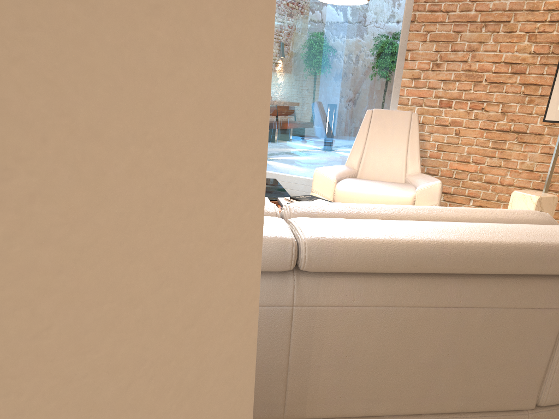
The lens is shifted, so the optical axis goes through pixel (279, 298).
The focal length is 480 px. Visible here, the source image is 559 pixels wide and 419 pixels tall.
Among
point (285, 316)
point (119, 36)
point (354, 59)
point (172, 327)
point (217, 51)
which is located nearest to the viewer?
point (119, 36)

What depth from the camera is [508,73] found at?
3.92 meters

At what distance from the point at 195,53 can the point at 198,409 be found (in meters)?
0.46

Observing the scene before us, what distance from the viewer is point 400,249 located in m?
1.17

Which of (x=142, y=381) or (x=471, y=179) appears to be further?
(x=471, y=179)

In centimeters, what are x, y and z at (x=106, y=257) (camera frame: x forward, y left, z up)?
(47, 17, 4)

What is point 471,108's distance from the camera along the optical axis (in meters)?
4.14

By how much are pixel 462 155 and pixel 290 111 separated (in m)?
1.90

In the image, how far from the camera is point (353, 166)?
4237mm

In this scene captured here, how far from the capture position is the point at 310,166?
5.19m

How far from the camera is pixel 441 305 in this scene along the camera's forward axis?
1259 mm

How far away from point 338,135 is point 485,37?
1547mm

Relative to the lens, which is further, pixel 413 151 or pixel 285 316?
pixel 413 151

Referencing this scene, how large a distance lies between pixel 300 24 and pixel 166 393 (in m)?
5.08

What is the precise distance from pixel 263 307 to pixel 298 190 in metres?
4.29

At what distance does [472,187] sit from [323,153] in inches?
62.3

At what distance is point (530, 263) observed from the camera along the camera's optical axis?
1.24m

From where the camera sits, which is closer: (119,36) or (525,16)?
(119,36)

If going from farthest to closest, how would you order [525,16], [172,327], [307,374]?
[525,16] > [307,374] > [172,327]

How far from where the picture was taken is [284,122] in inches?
205

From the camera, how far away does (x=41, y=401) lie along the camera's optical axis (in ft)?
1.46

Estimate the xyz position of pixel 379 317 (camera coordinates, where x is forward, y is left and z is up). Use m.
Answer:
(1.24, -0.26, -0.05)

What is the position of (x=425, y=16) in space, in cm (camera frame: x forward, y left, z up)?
(411, -126, 244)
